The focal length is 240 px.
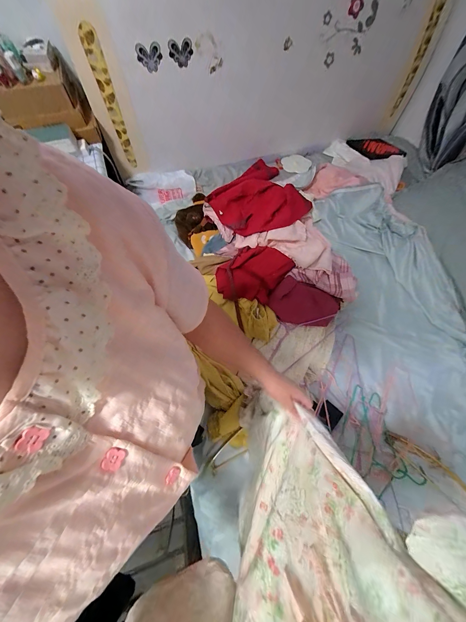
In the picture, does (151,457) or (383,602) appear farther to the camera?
(383,602)

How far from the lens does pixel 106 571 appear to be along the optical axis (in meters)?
0.184

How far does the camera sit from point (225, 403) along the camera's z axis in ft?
2.505

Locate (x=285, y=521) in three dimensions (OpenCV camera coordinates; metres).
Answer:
(0.074, 0.297, 0.340)

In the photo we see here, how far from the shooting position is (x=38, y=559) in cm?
15.0

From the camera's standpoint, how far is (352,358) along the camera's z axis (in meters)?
0.887

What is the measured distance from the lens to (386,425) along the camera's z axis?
0.791 m

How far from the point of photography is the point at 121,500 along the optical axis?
0.646 feet

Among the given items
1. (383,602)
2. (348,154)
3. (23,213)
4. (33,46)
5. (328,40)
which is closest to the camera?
(23,213)

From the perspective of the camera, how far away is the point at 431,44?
2.616 ft

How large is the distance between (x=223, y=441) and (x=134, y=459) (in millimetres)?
613

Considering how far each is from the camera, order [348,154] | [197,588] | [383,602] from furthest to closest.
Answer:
1. [348,154]
2. [197,588]
3. [383,602]

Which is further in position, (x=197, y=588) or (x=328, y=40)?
(x=328, y=40)

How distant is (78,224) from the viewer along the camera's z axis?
14.7 cm

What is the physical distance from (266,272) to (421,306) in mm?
649

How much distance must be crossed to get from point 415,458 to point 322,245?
763 millimetres

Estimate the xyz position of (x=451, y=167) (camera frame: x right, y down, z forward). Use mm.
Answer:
(938, -617, 1032)

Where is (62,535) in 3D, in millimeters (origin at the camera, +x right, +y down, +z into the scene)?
(-114, 150, 161)

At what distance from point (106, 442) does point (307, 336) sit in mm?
740

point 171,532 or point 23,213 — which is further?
point 171,532

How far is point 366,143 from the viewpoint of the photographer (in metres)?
1.153

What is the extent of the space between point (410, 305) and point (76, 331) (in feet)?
3.763

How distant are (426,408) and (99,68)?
151.0 cm
